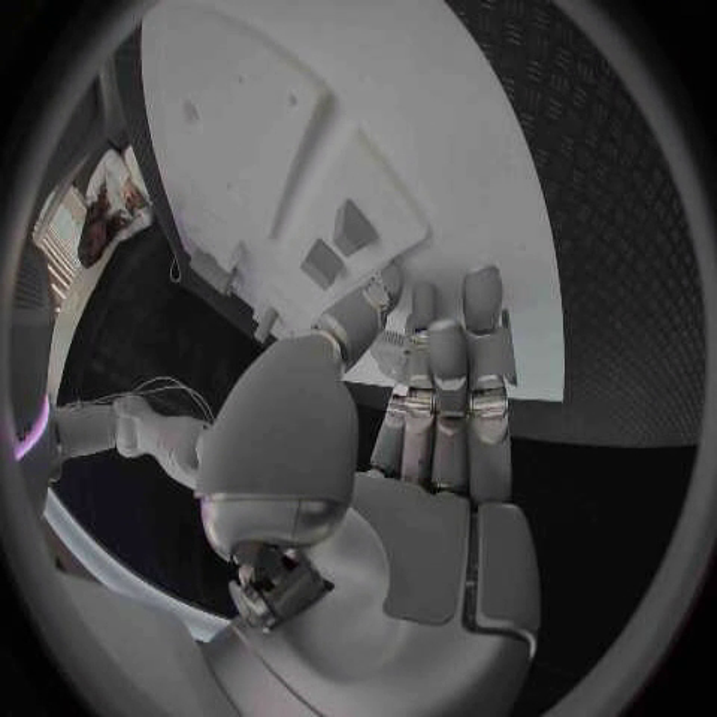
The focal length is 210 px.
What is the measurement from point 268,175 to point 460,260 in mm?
116

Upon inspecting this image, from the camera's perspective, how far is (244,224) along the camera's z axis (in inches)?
5.73

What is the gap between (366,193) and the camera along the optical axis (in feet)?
0.274

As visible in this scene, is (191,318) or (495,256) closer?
(495,256)

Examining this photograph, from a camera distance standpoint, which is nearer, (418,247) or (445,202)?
(445,202)

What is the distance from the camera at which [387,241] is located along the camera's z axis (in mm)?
101

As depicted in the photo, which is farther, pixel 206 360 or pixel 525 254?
pixel 206 360

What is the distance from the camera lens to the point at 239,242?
169mm

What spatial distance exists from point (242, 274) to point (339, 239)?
0.210 metres

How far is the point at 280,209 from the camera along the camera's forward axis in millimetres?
114

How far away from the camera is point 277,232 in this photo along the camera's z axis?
14.2 cm

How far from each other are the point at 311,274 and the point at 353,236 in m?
0.043

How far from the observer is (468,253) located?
0.091 meters

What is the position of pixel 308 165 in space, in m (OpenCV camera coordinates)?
(-0.029, -0.084, 0.088)

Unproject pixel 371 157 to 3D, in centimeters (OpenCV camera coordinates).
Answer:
(0.4, -7.0, 7.1)

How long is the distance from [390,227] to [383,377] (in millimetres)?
232

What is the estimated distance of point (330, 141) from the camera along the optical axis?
7.4 centimetres
